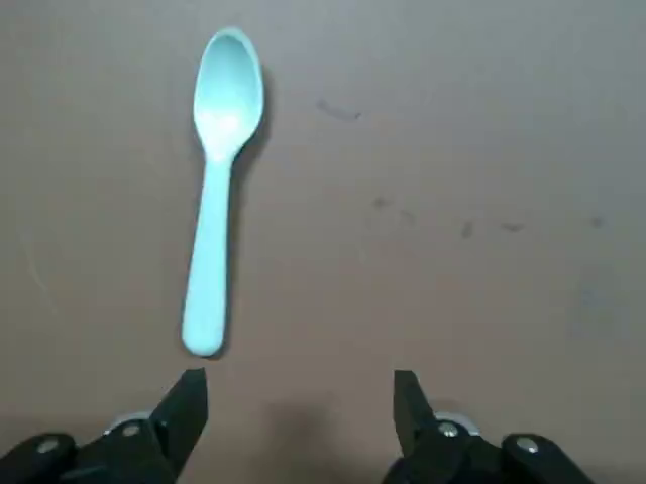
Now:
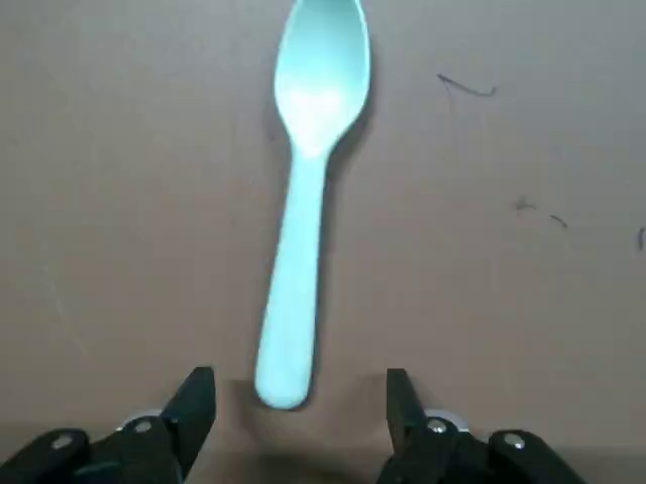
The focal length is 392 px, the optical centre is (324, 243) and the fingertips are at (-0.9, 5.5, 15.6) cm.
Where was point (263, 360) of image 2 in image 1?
[188, 318]
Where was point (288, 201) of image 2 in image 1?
[200, 196]
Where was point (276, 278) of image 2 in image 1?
[195, 257]
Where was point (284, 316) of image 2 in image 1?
[202, 284]
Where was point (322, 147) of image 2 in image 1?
[227, 155]
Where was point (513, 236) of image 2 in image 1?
[373, 226]
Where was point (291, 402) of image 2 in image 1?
[208, 351]
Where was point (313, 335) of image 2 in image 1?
[225, 298]
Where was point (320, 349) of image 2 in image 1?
[231, 310]
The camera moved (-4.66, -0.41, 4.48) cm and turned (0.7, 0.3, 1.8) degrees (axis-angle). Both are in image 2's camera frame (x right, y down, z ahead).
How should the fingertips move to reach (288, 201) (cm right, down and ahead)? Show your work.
Same point in image 1: (200, 196)
Lens distortion: small
Corrected for the turn = (200, 196) rotated by (-0.7, -0.3, -1.8) degrees = (197, 205)
Shift in x = 197 - 288 = -91 px
Pixels from centre = 197 - 324 = -127 px
Depth = (focal length · move right - pixels from centre · move ahead) / shift = (392 · (-4.66) - (-127) · 4.48) / (-91) = (-1826.72 - (-568.96)) / (-91) = -1257.76 / (-91) = 13.8 cm
Right of the camera = (x - centre x) · depth / focal length = (288 - 324) · 13.8 / 392 = -1.3 cm
Down from the camera = (y - centre y) · depth / focal length = (201 - 243) · 13.8 / 392 = -1.5 cm
Offset = (right, down, depth) - fingertips = (-1.3, -1.5, 13.8) - (-0.9, 5.5, 15.6) = (-0.4, -7.0, -1.8) cm
If I closed now, would that point be between the fingertips? no
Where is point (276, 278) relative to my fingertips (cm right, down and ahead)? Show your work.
Same point in image 1: (195, 257)
Lens distortion: small
Corrected for the turn = (195, 257) rotated by (-0.7, -0.3, -1.8) degrees = (193, 266)
Shift in x = 193 - 276 = -83 px
Pixels from centre = 193 - 324 = -131 px
Depth = (focal length · move right - pixels from centre · move ahead) / shift = (392 · (-4.66) - (-131) · 4.48) / (-83) = (-1826.72 - (-586.88)) / (-83) = -1239.84 / (-83) = 14.9 cm
Right of the camera = (x - centre x) · depth / focal length = (276 - 324) · 14.9 / 392 = -1.8 cm
Down from the camera = (y - centre y) · depth / focal length = (278 - 243) · 14.9 / 392 = 1.3 cm
Offset = (right, down, depth) - fingertips = (-1.8, 1.3, 14.9) - (-0.9, 5.5, 15.6) = (-0.9, -4.2, -0.7) cm
If I closed now, would that point be between the fingertips? no
